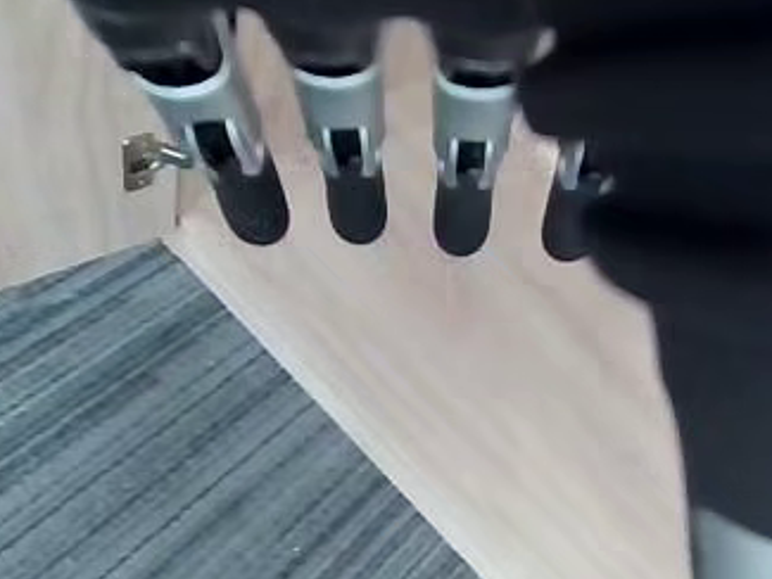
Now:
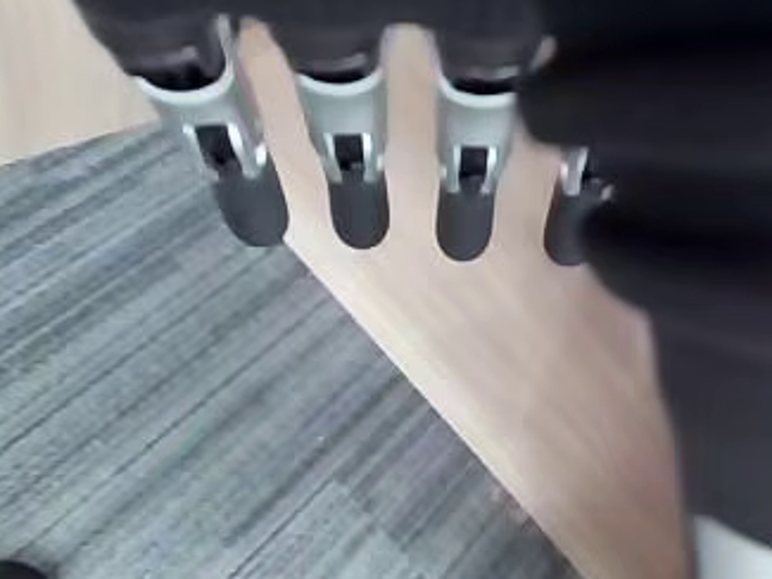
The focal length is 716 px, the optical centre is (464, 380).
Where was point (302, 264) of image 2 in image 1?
[284, 371]
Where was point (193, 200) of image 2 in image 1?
[177, 316]
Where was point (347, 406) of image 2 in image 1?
[328, 514]
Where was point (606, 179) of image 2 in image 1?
on the gripper
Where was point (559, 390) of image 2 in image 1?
[549, 491]
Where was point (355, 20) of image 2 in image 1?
on the gripper
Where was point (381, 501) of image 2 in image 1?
out of view
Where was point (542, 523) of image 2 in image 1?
out of view
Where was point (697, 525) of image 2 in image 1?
on the gripper
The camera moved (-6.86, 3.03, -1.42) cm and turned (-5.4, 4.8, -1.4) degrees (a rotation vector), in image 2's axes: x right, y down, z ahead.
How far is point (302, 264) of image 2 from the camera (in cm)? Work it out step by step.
In image 1: (284, 371)
Lens distortion: small
Corrected for the turn = (284, 371) rotated by (5.4, -4.8, 1.4) degrees = (218, 297)
Parallax in x = 218 - 302 = -84 px
Pixels from centre = 218 - 464 = -246 px
Depth = (focal length * move right - pixels from centre * move ahead) / parallax = (716 * (-6.86) - (-246) * (-1.42)) / (-84) = (-4911.76 - 349.32) / (-84) = -5261.08 / (-84) = 62.6 cm
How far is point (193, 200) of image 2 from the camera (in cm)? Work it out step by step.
In image 1: (177, 316)
Lens distortion: small
Corrected for the turn = (177, 316) rotated by (5.4, -4.8, 1.4) degrees = (103, 235)
Parallax in x = 103 - 193 = -90 px
Pixels from centre = 103 - 464 = -361 px
Depth = (focal length * move right - pixels from centre * move ahead) / parallax = (716 * (-6.86) - (-361) * (-1.42)) / (-90) = (-4911.76 - 512.62) / (-90) = -5424.38 / (-90) = 60.3 cm
